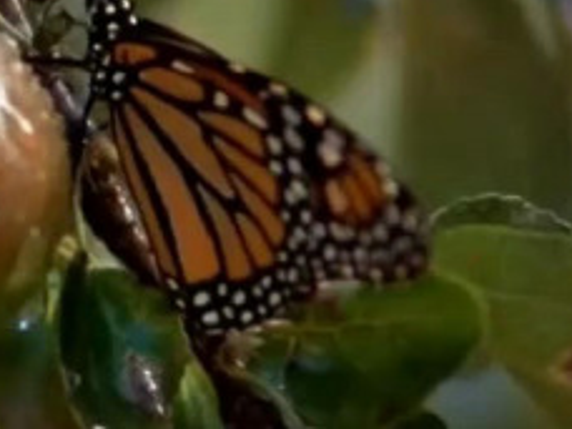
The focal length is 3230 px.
[request] Distance of the monarch butterfly from the lens?
[reply] 48.3cm.
[request] How far off is the monarch butterfly seen at (239,176) from the point at (144,214)?
[reply] 1.7cm.
[request] How distant is the point at (465,224) from the point at (191,91)?
[reply] 7.9cm.
[request] Looking at this photo, what's the depth of the point at (144,214)?
[reply] 47.5cm.
